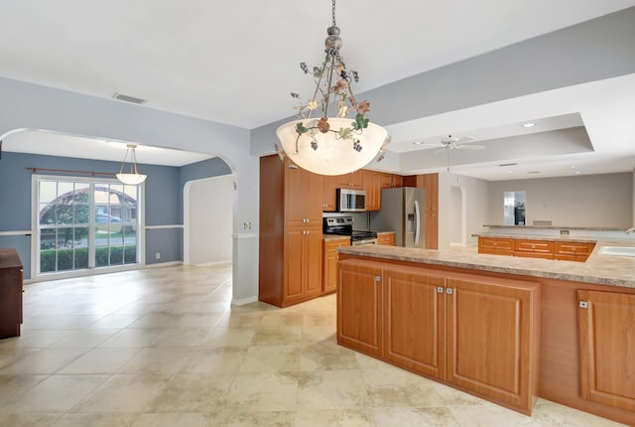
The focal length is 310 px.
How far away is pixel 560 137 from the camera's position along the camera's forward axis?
4457mm

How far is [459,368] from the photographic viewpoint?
2223 millimetres

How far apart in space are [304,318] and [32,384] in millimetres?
2433

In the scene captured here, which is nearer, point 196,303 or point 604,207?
point 196,303

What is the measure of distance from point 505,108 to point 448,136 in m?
2.43

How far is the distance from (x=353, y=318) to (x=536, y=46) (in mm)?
2448

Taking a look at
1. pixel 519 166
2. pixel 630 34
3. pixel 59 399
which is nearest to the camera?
pixel 630 34

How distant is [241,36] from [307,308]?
323 centimetres

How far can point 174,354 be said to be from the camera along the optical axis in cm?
284

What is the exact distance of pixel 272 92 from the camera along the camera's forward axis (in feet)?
9.74

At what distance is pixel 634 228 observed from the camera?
366 centimetres

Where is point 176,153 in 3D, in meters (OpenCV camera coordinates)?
(-2.65, -1.12, 5.83)

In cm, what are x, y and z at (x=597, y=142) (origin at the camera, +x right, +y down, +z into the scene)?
(334, -85, 371)

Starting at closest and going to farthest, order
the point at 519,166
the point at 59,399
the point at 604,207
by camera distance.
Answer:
the point at 59,399 → the point at 519,166 → the point at 604,207

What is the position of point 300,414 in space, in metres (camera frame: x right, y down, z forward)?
(-0.11, 1.28, 1.99)

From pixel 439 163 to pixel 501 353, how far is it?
4.34 meters

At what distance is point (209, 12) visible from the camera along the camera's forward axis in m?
1.76

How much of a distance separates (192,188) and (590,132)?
7.18 metres

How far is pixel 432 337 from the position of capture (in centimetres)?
235

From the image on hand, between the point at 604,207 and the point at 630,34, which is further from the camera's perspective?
the point at 604,207

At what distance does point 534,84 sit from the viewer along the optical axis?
6.63 feet

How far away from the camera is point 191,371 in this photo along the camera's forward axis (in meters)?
2.52

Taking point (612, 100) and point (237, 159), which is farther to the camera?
point (237, 159)
